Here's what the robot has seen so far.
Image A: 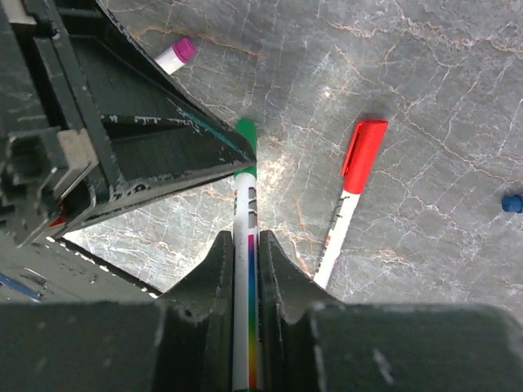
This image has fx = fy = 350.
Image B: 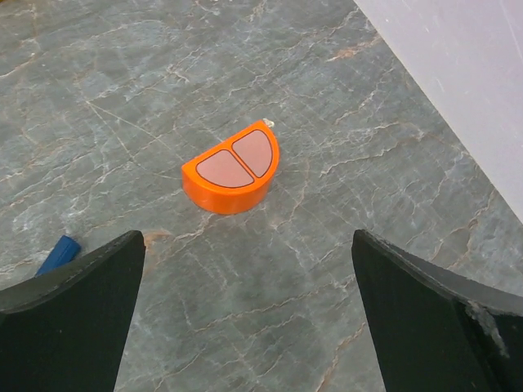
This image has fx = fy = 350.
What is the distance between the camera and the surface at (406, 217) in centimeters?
25.5
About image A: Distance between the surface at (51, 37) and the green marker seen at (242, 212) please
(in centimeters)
8.7
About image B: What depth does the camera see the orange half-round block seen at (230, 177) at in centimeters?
21.2
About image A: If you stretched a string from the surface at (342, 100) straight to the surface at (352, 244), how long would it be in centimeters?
9.1
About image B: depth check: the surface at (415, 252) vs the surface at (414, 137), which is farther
surface at (414, 137)
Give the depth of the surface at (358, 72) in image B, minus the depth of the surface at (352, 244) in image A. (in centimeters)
9.0
